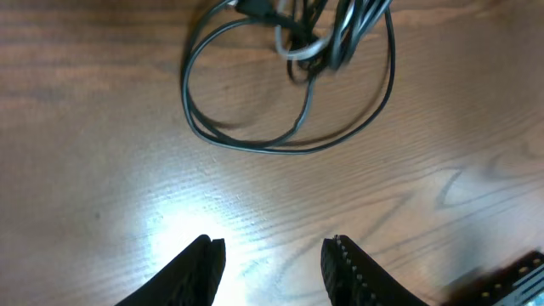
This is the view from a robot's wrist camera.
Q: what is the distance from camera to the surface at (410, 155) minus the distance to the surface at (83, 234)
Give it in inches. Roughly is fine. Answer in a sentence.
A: Measured from the camera, the surface at (410, 155) sits behind the surface at (83, 234) by 4 inches.
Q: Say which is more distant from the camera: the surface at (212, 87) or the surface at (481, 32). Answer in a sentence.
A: In terms of distance to the camera, between the surface at (212, 87) and the surface at (481, 32) the larger belongs to the surface at (481, 32).
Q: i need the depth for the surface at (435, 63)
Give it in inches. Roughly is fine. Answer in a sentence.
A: From where the picture was taken, the surface at (435, 63) is about 12 inches away.
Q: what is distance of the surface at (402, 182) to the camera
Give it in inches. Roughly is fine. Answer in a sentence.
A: The surface at (402, 182) has a depth from the camera of 13 inches.
